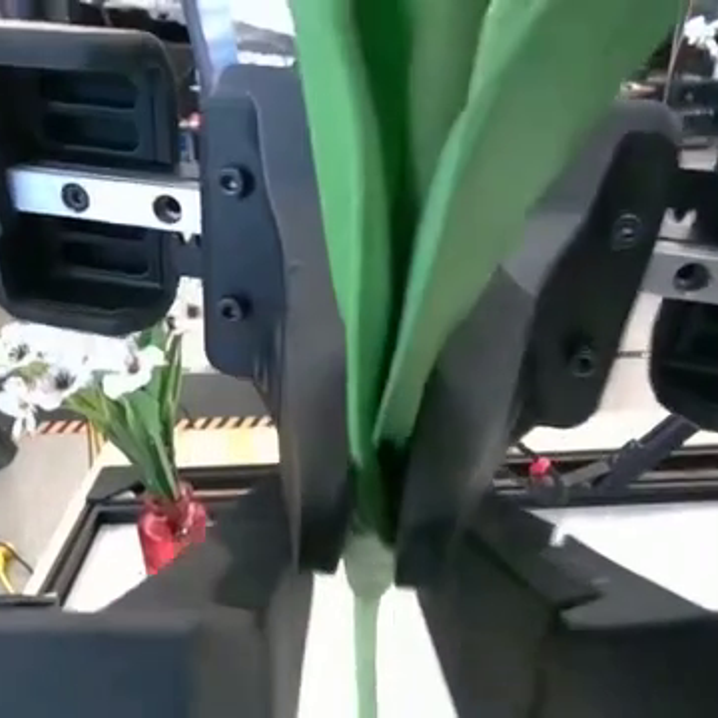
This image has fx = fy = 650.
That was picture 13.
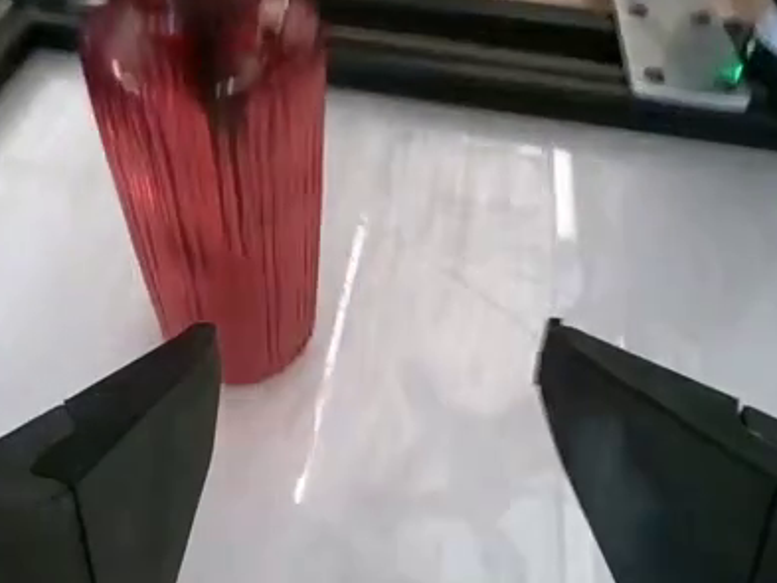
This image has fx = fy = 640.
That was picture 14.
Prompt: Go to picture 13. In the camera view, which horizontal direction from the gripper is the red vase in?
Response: Left.

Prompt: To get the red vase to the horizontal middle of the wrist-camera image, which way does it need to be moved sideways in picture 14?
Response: Right.

